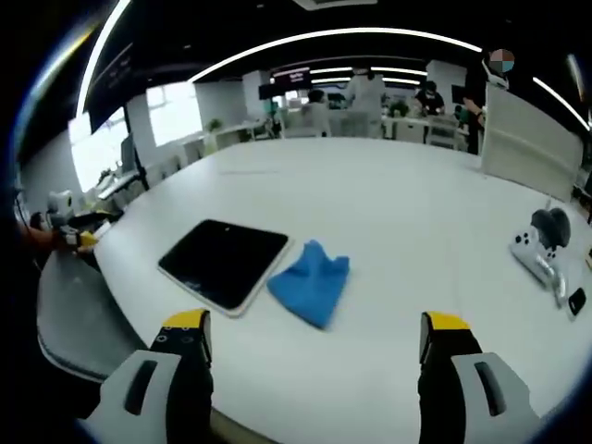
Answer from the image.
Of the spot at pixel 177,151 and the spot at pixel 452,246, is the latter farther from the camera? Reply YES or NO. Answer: NO
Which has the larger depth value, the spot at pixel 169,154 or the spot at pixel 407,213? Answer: the spot at pixel 169,154
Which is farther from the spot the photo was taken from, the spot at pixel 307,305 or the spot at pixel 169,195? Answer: the spot at pixel 169,195
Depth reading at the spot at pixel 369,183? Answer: around 18.9 inches
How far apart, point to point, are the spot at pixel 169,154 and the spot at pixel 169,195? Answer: around 195.5 inches
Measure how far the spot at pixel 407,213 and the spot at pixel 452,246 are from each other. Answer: around 4.7 inches
